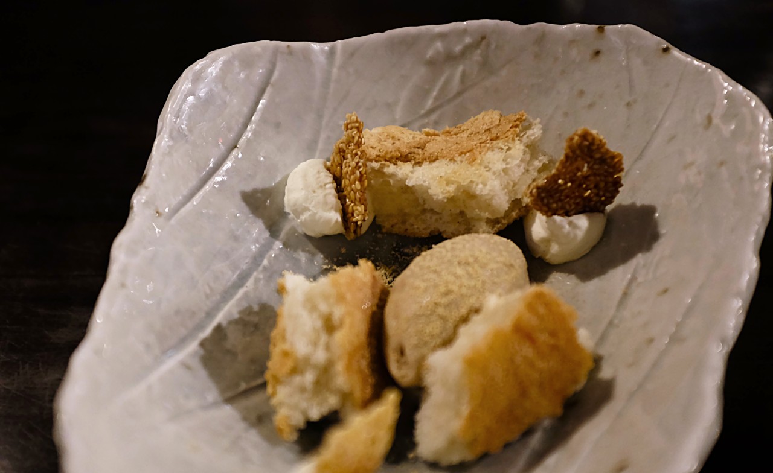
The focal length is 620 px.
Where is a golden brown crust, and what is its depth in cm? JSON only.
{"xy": [344, 341], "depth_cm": 14.6}
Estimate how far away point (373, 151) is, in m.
0.195
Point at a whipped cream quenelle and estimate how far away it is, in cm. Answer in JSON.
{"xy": [315, 200], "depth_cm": 18.9}
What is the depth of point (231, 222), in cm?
19.0
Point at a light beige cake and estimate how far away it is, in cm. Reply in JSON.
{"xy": [454, 174], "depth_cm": 18.7}
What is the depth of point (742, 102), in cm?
16.2
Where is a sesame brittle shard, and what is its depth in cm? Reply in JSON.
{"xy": [350, 176], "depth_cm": 18.6}
